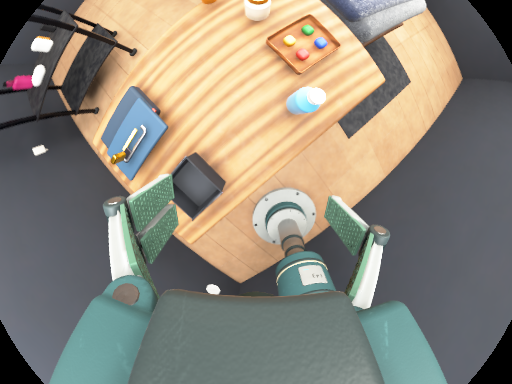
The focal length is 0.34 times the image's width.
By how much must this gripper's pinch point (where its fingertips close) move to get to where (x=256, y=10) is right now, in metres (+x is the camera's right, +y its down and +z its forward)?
(0.006, -0.483, 0.092)

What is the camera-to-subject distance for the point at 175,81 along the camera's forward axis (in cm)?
39.2

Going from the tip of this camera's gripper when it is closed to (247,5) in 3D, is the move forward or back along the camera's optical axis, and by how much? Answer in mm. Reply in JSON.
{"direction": "forward", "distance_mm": 79}

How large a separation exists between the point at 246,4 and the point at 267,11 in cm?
6.3

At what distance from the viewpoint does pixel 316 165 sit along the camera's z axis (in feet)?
4.320

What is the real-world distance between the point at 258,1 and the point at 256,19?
0.283 ft

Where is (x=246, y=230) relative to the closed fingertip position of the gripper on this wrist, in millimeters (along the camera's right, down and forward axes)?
(-81, 338, 1365)

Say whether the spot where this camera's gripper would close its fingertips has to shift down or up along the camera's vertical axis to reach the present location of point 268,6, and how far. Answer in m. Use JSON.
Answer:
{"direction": "up", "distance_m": 0.494}

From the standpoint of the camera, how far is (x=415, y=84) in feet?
3.172

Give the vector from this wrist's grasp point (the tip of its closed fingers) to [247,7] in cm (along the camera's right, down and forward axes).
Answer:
(-1.7, -49.5, 8.7)

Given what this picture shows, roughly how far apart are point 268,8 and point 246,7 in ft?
0.191

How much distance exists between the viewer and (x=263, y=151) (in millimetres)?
482

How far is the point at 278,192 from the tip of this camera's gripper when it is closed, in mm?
1190

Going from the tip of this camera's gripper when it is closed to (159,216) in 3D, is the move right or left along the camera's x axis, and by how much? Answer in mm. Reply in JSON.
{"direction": "left", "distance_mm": 87}

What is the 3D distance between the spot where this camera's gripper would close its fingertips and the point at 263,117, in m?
0.348

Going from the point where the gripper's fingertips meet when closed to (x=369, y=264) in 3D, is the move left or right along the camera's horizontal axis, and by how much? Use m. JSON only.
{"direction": "right", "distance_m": 0.070}

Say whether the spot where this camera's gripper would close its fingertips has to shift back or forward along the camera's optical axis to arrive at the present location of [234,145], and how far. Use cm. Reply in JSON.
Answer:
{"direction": "forward", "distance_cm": 29.9}

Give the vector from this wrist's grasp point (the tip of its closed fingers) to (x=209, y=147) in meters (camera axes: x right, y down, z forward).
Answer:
(-0.129, -0.141, 0.299)

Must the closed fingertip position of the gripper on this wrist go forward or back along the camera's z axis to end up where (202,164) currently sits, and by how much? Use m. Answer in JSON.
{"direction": "forward", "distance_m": 0.281}

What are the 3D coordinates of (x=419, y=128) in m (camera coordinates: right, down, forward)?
(1.736, -0.674, 1.148)
